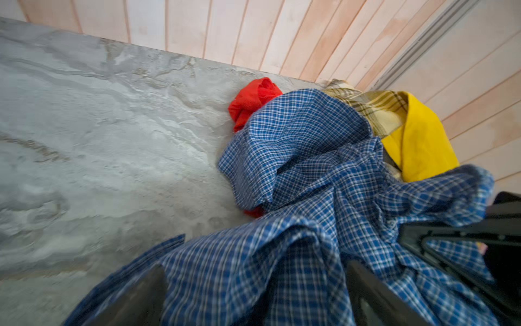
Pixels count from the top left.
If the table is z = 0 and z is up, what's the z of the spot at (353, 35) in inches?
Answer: around 4.8 inches
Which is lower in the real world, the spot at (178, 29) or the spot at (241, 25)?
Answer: the spot at (178, 29)
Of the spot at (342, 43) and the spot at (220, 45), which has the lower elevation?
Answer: the spot at (220, 45)
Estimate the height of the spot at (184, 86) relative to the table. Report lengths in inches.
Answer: around 0.0 inches
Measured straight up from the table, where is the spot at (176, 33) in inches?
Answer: around 0.8 inches
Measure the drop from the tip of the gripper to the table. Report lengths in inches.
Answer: around 5.4 inches
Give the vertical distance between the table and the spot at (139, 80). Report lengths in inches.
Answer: around 0.0 inches
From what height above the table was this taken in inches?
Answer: around 9.3 inches
